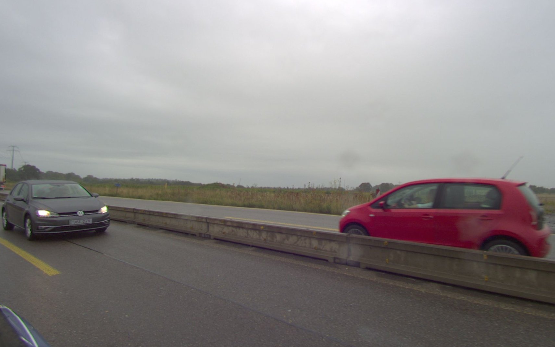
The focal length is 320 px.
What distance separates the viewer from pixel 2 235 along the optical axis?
9.05 meters

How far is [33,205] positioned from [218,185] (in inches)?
2199

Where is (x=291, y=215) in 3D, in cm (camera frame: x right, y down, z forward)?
(59, 169, 1337)

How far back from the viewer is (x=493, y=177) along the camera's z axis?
4770 mm

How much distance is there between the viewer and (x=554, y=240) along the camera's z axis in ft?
13.8

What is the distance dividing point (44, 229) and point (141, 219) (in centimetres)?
242

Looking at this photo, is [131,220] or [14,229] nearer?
[14,229]

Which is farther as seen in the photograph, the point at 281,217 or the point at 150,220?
the point at 281,217

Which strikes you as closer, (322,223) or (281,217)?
(322,223)

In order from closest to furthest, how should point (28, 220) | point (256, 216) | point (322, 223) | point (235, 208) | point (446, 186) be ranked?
point (446, 186), point (28, 220), point (322, 223), point (256, 216), point (235, 208)

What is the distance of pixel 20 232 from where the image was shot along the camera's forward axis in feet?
29.0

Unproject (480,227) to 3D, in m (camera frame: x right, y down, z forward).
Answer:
(3.07, 0.79, 4.83)

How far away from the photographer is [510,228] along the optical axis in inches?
180

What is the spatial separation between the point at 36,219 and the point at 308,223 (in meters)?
7.61

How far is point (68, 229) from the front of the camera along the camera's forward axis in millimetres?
9487

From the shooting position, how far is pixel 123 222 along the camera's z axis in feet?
36.7

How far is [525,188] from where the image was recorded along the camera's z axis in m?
4.54

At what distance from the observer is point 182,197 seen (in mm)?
24505

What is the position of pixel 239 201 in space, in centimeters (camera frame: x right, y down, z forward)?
(-242, 173, 2069)

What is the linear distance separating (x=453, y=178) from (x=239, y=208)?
13.4m

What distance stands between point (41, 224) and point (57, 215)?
41 centimetres

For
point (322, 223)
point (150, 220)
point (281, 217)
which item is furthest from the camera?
point (281, 217)

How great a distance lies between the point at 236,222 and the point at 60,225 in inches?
202
